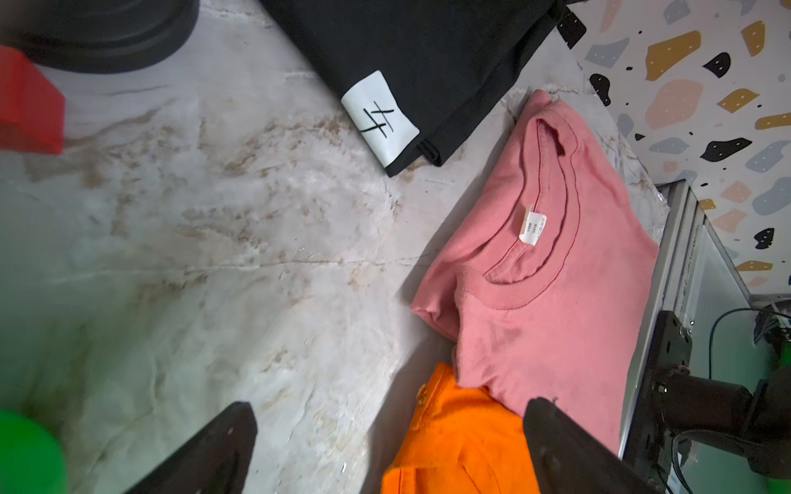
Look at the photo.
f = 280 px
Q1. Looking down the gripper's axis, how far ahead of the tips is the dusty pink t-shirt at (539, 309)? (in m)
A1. about 0.120 meters

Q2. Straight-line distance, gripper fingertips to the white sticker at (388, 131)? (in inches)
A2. about 6.4 inches

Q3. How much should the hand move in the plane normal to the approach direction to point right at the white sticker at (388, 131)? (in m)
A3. 0.002 meters to the left, 0.073 meters up

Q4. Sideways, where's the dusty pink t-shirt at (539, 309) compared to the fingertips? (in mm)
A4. 121 millimeters to the right

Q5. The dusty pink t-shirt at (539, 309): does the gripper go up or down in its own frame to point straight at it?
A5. down

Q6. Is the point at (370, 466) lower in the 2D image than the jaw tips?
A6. yes

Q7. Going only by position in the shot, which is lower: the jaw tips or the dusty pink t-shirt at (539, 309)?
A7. the jaw tips

